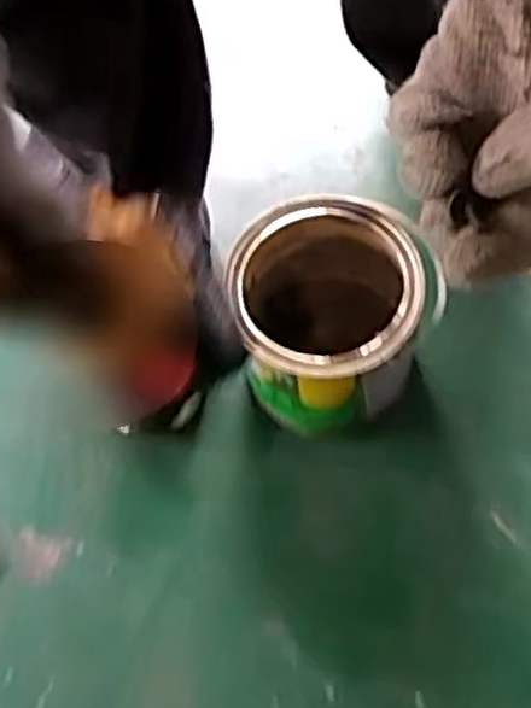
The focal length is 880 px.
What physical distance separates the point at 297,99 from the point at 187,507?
0.411 metres

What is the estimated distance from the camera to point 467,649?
73.3 centimetres

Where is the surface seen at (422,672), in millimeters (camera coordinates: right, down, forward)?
(129, 259, 726)

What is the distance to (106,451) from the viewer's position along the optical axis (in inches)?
32.53

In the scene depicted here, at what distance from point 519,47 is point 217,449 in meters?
0.568

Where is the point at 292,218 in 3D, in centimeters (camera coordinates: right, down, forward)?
(2.4, -11.5, 74.3)

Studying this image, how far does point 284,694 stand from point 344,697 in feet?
0.165

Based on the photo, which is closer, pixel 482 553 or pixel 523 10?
pixel 523 10

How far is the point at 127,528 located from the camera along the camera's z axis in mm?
811

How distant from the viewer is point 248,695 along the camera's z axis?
29.47 inches

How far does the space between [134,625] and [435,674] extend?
10.18 inches

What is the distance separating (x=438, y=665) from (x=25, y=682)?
0.344 meters

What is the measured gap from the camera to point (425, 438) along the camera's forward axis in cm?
80.4

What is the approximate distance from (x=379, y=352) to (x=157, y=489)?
0.856 feet

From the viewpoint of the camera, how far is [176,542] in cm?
80.6

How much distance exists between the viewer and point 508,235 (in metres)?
0.310

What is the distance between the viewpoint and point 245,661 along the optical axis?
75.9 cm

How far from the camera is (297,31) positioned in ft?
2.637

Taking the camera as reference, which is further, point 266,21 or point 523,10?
point 266,21

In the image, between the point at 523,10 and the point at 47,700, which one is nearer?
the point at 523,10

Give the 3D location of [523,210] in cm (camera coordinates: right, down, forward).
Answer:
(9.7, -5.4, 32.3)
